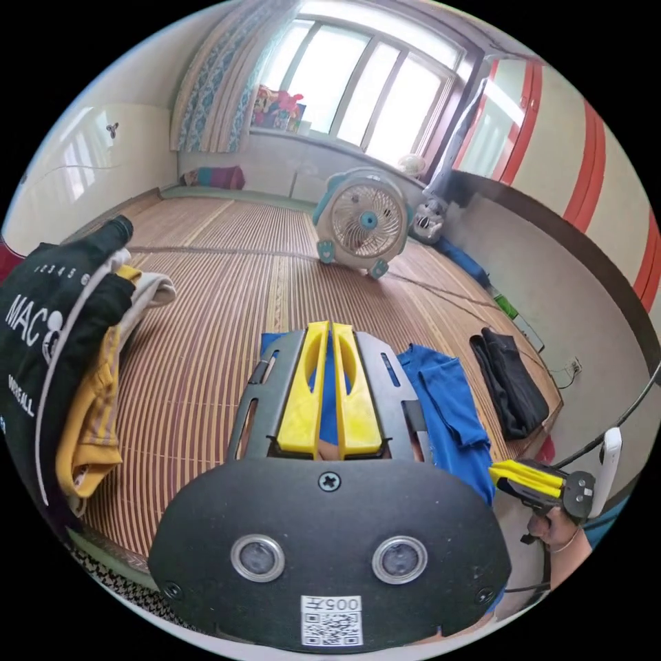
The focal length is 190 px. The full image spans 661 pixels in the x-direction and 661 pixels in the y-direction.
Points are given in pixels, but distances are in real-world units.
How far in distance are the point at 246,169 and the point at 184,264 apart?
1.279 m

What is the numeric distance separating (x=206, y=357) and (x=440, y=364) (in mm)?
521

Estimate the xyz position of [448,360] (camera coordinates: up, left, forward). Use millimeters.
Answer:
(-70, -315, 470)

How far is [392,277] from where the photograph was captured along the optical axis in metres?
0.739

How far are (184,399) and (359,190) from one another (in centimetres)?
69.0

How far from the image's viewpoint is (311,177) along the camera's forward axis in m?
1.254

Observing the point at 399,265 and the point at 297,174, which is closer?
the point at 399,265

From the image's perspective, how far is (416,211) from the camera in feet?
4.895

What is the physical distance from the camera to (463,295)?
914 millimetres

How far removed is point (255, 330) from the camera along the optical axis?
1.157ft

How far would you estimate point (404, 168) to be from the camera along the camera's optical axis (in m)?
1.341

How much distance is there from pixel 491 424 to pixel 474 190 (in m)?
1.943

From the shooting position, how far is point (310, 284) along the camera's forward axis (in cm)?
51.6

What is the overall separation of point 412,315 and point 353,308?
8.28 inches

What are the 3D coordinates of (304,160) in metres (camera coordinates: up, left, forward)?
(1.354, 0.219, 1.144)

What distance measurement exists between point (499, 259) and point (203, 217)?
2.084 metres

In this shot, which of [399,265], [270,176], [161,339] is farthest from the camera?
[270,176]

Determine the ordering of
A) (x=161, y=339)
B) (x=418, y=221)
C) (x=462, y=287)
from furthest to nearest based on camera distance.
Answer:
1. (x=418, y=221)
2. (x=462, y=287)
3. (x=161, y=339)

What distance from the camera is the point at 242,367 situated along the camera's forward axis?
0.972ft

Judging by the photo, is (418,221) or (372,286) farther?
(418,221)

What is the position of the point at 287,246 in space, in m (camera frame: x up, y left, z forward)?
(0.312, 0.161, 0.641)

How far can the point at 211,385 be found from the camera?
0.258 m

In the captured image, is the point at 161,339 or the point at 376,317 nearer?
the point at 161,339
